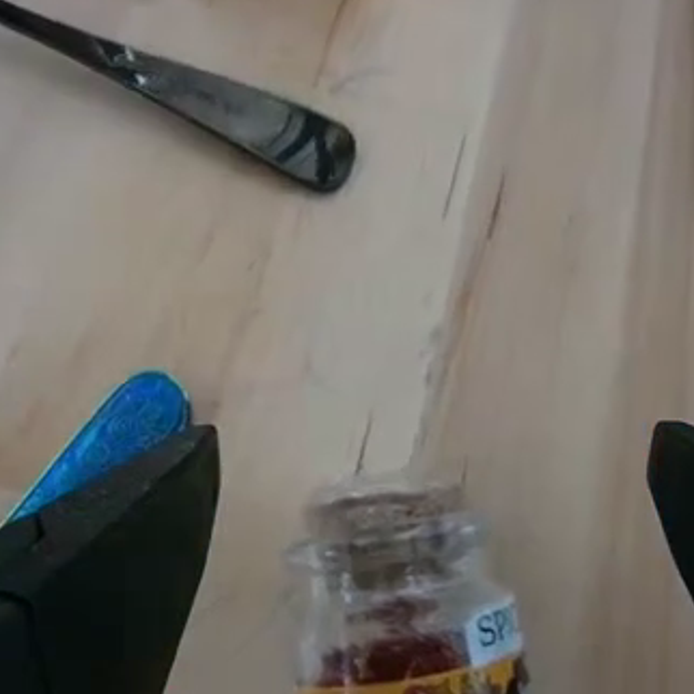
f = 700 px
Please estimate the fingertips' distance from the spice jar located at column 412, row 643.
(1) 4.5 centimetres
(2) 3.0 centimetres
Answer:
2
